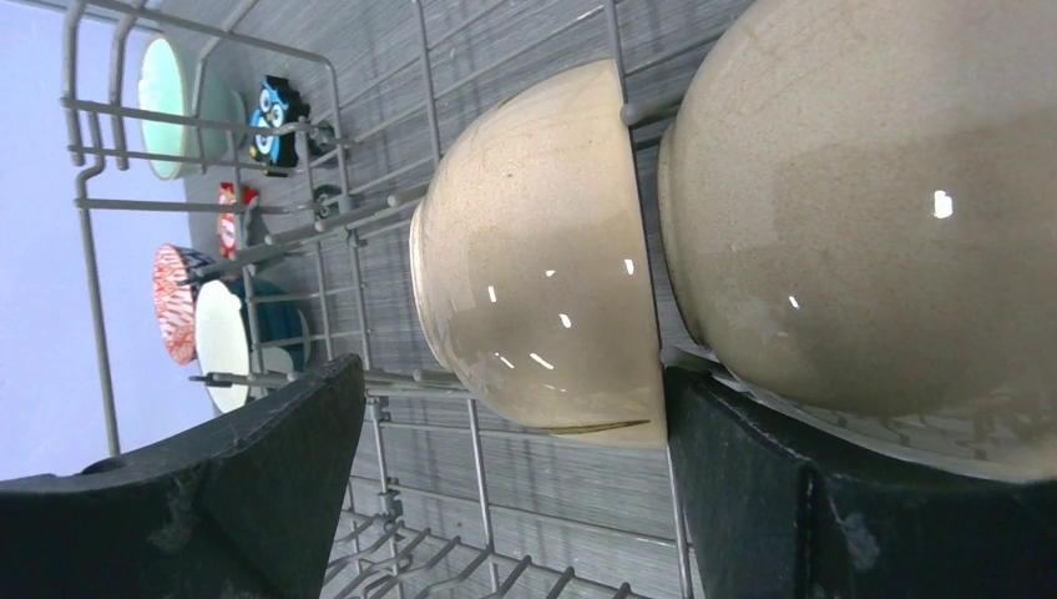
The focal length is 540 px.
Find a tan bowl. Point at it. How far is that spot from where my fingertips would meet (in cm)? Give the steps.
Where the fingertips would meet: pixel (511, 372), depth ≈ 14.9 cm
Tan bowl: pixel (530, 268), depth ≈ 12.1 cm
Forward = object depth - fingertip depth = 12.1 - 14.9 = -2.8 cm
Right of the fingertips ≈ 0.5 cm
Down from the fingertips ≈ -2.6 cm
Straight-line distance = sqrt(forward^2 + right^2 + down^2) = sqrt((-2.8)^2 + 0.5^2 + (-2.6)^2) = 3.9 cm
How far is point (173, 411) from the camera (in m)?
0.68
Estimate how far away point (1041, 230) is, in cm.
6.8
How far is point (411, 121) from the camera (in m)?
0.34
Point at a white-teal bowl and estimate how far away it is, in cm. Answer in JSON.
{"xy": [166, 69], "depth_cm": 46.4}
